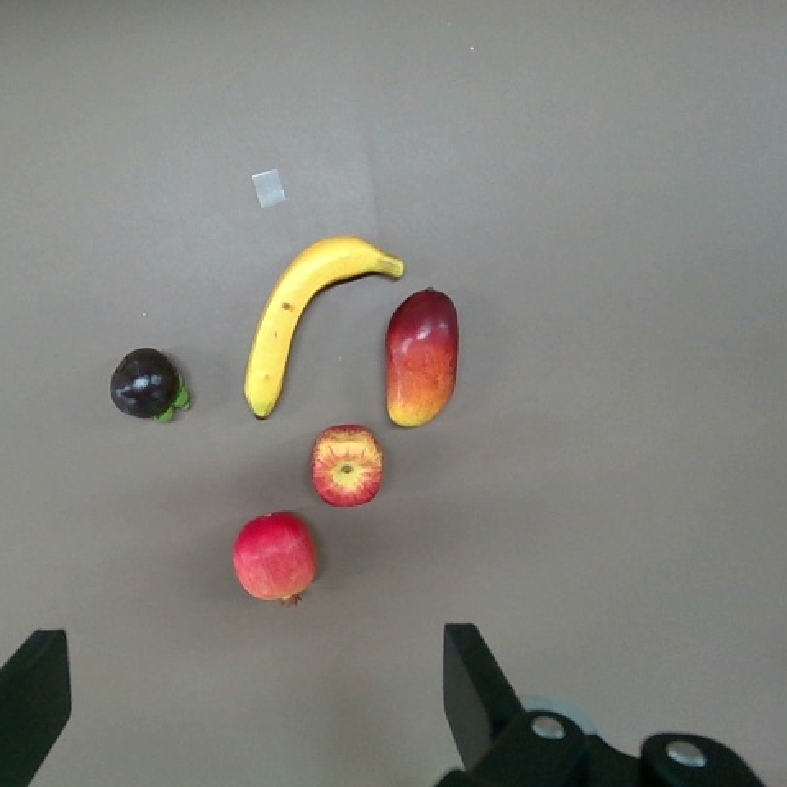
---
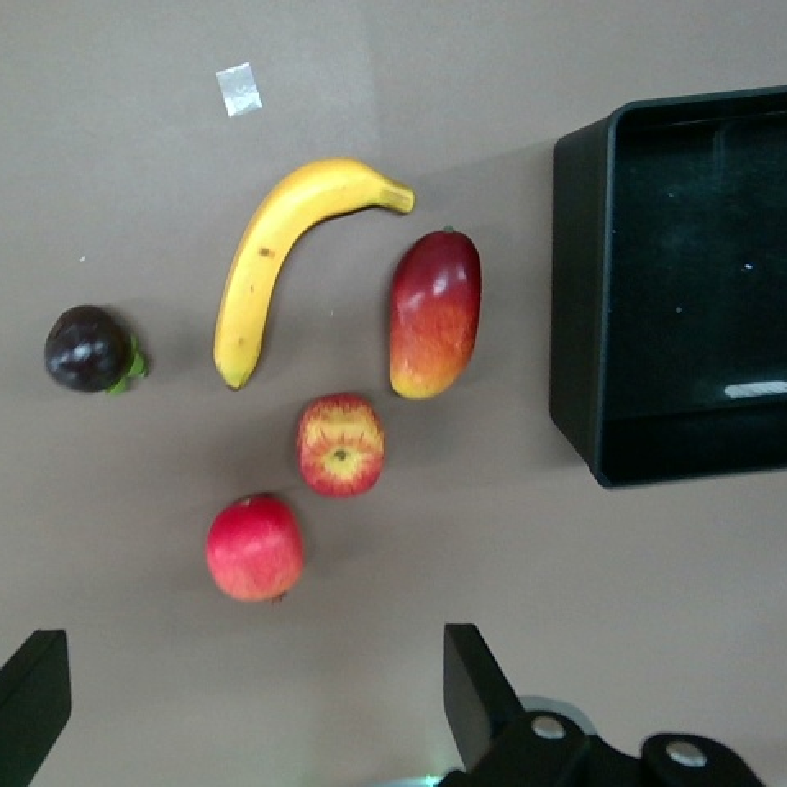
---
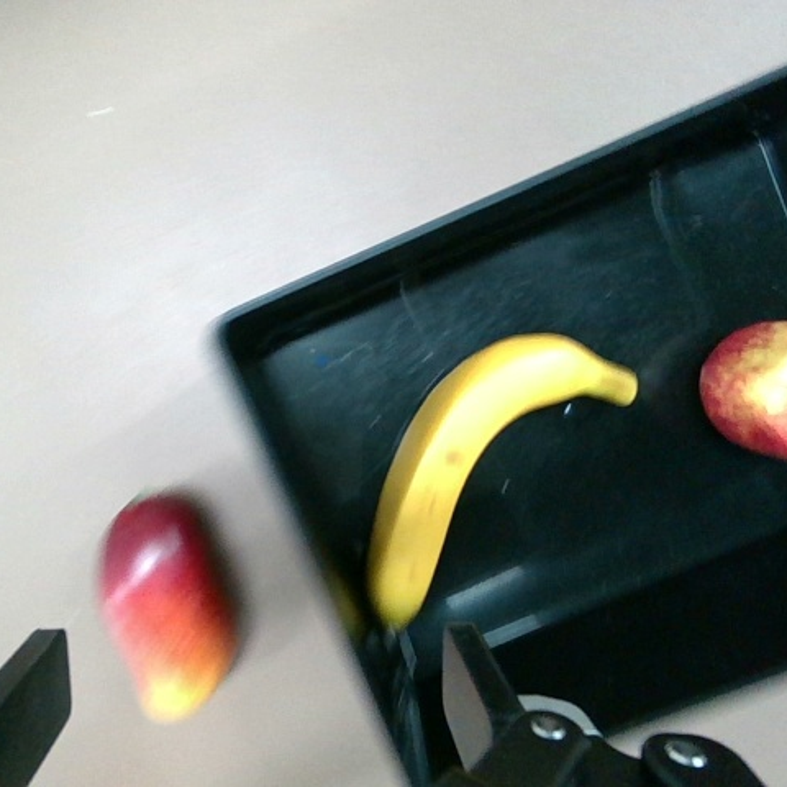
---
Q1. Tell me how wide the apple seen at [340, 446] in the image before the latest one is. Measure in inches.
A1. 2.4

